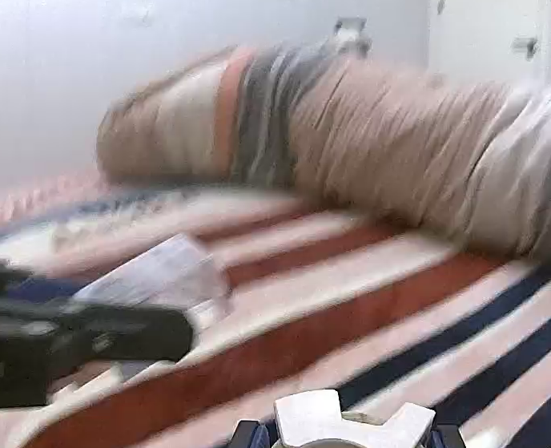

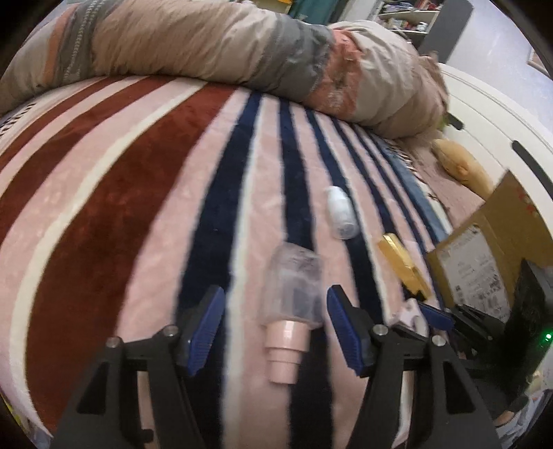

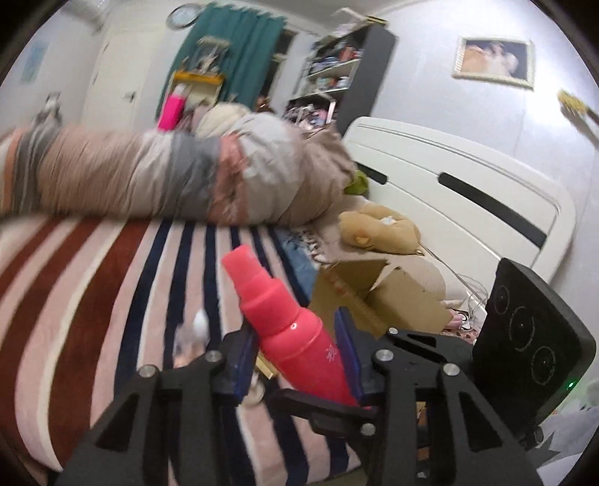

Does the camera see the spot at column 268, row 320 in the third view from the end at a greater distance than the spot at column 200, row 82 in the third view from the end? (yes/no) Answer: no
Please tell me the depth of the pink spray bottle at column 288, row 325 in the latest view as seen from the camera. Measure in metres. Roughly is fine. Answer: approx. 0.1 m
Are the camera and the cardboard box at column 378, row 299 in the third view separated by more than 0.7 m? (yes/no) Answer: no
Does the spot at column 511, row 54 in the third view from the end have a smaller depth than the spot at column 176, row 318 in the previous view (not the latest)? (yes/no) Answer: no
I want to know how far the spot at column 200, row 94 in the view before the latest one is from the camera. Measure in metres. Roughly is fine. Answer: approx. 0.3 m
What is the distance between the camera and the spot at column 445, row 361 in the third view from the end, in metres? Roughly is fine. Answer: approx. 0.4 m
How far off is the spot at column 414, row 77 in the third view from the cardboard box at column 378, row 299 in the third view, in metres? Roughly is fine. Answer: approx. 1.5 m
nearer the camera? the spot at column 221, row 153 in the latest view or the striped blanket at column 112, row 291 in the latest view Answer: the striped blanket at column 112, row 291 in the latest view
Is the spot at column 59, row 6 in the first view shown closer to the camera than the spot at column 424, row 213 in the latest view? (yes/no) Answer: no
